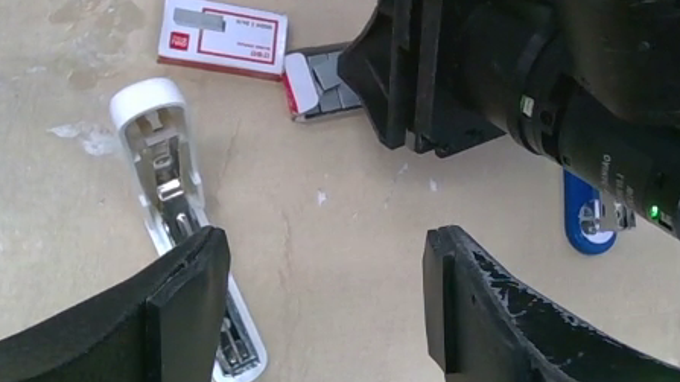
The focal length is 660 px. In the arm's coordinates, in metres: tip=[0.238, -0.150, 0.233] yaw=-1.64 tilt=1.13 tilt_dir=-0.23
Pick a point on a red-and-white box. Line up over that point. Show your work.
Red-and-white box: at (222, 37)
Going straight down, the gripper lands at: (222, 281)
Gap right in the picture ~ -0.010 m
Gap up in the picture ~ 0.131 m
Picture right, in the arm's axes = (cos(yaw), sin(yaw)) = (cos(-1.64), sin(-1.64)) = (-0.069, -0.998)
Picture up, in the arm's axes = (-sin(yaw), cos(yaw)) = (0.998, -0.069)
Move = gap right * picture right + gap up * picture up = -0.010 * (-0.069, -0.998) + 0.131 * (0.998, -0.069) = (0.131, 0.001) m
Target = tip + move = (0.238, -0.150) + (0.131, 0.001) = (0.369, -0.149) m
Length of the move = sqrt(0.131**2 + 0.001**2) = 0.131 m
Lined up before moving (within 0.02 m)? 0.131 >= 0.02, so no
